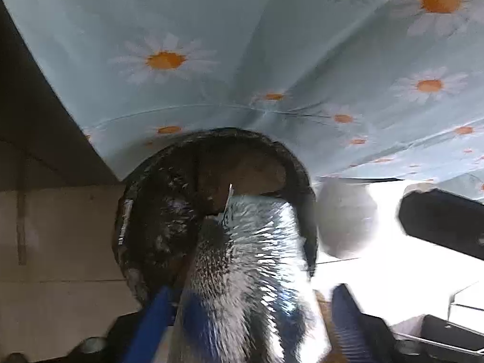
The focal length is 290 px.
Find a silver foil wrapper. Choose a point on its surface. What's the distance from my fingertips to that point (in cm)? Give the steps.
Where the fingertips would meet: at (252, 291), depth ≈ 13.1 cm
Silver foil wrapper: at (250, 336), depth ≈ 9.5 cm
Forward = object depth − fingertip depth = 9.5 − 13.1 = -3.6 cm
Right of the fingertips ≈ -0.1 cm
Down from the fingertips ≈ 0.7 cm
Distance = √(forward² + right² + down²) = √((-3.6)² + (-0.1)² + 0.7²) = 3.7 cm
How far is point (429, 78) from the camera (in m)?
0.162
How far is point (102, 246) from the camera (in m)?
0.757
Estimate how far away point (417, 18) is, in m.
0.103
